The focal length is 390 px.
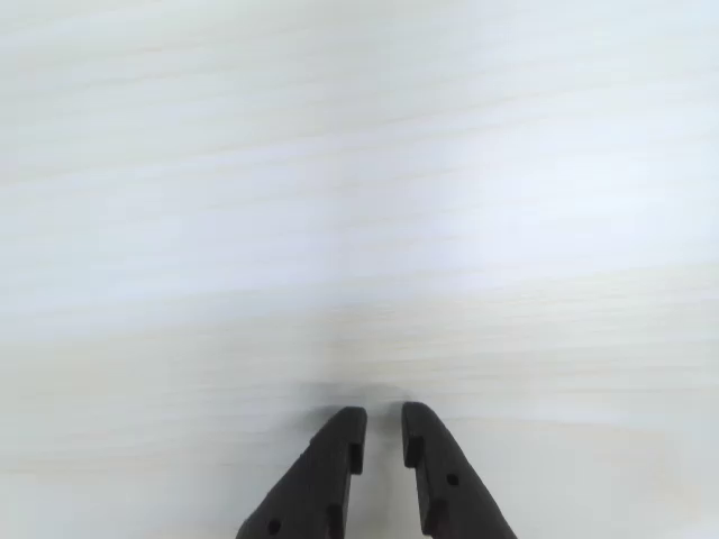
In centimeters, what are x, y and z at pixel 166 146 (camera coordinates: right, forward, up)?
(-5.6, 13.5, 5.1)

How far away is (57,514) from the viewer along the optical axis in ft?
0.460

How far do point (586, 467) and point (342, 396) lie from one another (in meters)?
0.079

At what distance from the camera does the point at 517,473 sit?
0.407ft

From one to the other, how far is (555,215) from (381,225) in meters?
0.054

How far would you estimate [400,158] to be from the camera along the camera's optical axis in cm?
12.7

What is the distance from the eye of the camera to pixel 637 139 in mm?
121

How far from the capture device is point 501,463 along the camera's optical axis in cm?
12.5

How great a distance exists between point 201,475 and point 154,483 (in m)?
0.017

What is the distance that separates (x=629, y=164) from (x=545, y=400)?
78 millimetres

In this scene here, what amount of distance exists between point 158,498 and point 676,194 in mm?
196

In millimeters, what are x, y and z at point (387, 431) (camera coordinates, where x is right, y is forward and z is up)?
(19, 128, -45)

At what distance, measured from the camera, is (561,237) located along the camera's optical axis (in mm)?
123

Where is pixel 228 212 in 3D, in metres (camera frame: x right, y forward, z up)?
(-0.034, 0.133, 0.028)

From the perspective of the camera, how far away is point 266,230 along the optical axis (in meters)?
0.131

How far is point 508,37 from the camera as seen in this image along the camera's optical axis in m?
0.124

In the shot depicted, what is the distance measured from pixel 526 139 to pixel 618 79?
0.113 feet

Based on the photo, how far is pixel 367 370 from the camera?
129 millimetres
